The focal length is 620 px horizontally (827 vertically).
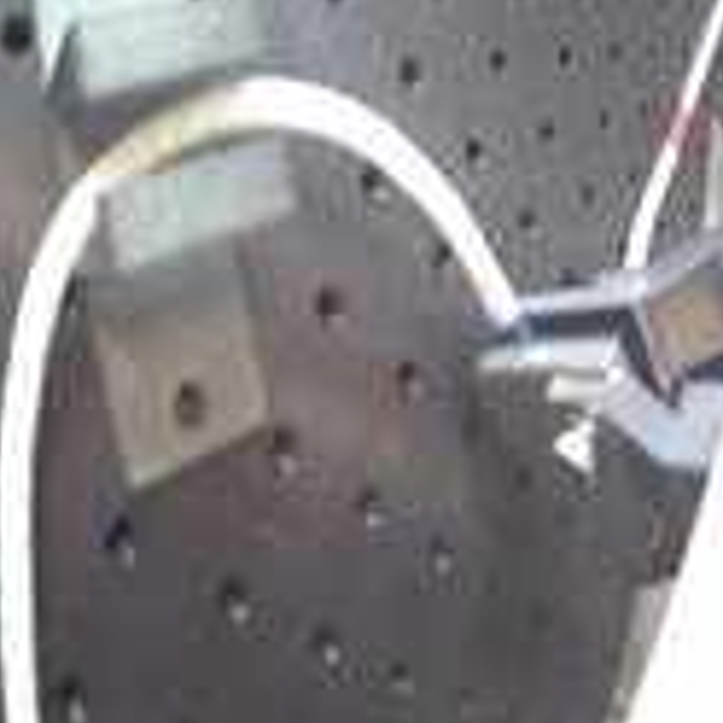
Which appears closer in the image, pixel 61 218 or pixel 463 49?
pixel 61 218

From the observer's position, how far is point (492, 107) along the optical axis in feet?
0.504

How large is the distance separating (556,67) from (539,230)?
0.041 metres

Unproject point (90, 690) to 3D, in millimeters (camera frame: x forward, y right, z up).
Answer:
(95, -48, -43)

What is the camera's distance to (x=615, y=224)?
0.629 ft

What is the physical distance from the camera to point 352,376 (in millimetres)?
128

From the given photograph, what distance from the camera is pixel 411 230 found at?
0.450 ft

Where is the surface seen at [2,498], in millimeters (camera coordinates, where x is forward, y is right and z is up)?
(81, -54, -15)

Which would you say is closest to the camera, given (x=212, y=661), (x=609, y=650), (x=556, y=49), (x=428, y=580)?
(x=212, y=661)

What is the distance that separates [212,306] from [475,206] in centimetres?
7.3

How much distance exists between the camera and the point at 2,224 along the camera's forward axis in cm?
8.6

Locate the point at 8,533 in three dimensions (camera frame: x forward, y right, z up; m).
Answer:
(0.081, -0.053, -0.019)

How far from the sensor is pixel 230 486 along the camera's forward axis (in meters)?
0.112

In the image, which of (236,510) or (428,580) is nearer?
(236,510)

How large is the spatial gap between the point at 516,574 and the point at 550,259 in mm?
68

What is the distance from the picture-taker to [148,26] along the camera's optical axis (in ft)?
0.242

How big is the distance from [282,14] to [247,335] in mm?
50

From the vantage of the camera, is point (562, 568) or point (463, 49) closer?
point (463, 49)

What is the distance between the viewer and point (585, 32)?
0.598 feet

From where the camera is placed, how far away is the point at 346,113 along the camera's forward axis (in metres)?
0.100

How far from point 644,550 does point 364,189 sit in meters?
0.152

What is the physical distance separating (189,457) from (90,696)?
0.037 meters

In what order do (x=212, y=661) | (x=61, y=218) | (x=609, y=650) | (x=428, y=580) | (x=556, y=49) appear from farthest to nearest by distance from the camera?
(x=609, y=650), (x=556, y=49), (x=428, y=580), (x=212, y=661), (x=61, y=218)
